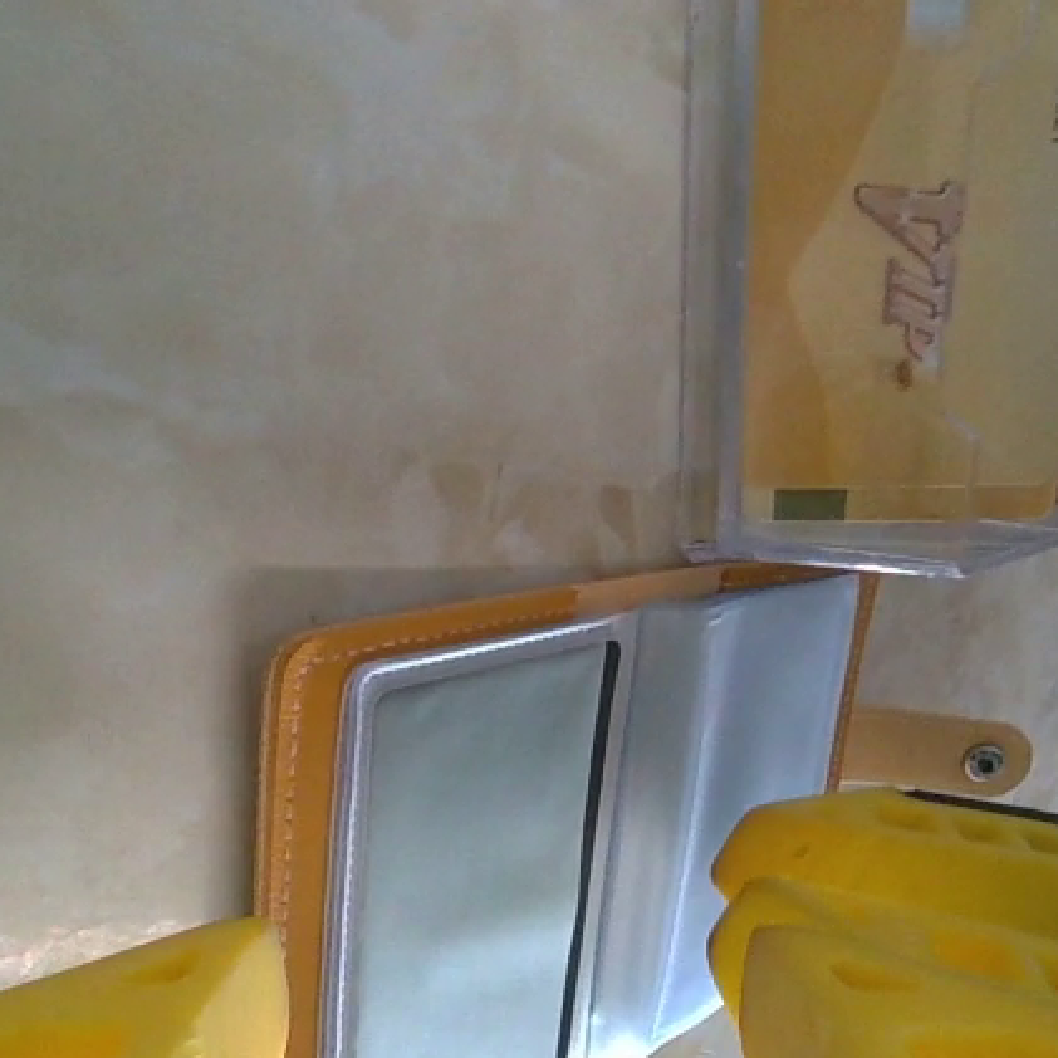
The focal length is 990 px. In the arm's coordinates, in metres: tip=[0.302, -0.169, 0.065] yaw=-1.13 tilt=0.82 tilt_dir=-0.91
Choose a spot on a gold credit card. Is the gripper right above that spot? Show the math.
Gold credit card: at (903, 277)
Spot straight below the gripper: (249, 808)
Error right in the image ≈ 0.111 m
Error up in the image ≈ 0.066 m
Image right, in the arm's axes = (cos(yaw), sin(yaw)) = (cos(-1.13), sin(-1.13)) = (0.427, -0.904)
Image up, in the arm's axes = (-sin(yaw), cos(yaw)) = (0.904, 0.427)
Move = error right × image right + error up × image up = 0.111 × (0.427, -0.904) + 0.066 × (0.904, 0.427) = (0.107, -0.072) m
New position = tip + move = (0.302, -0.169) + (0.107, -0.072) = (0.409, -0.241) m
Length of the move = √(0.107² + (-0.072)²) = 0.129 m
Lined up (within 0.02 m)? 0.129 ≥ 0.02, so no
